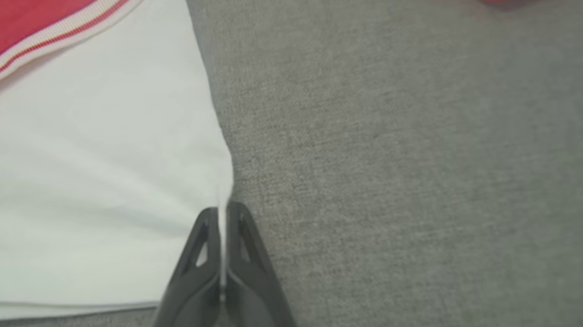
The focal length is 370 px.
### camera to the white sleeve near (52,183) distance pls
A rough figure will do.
10 cm

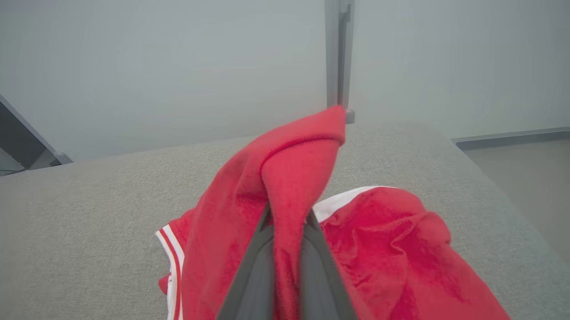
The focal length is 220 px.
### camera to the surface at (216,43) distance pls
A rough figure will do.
52 cm

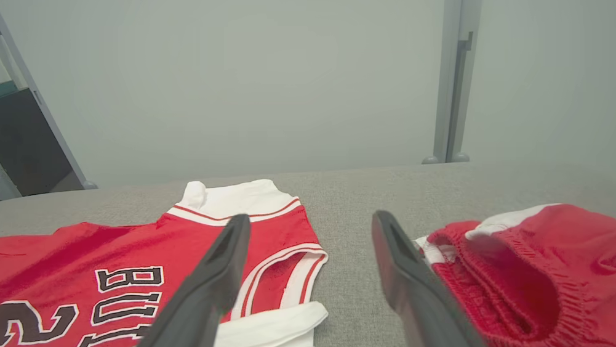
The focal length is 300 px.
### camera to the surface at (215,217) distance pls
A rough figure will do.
34 cm

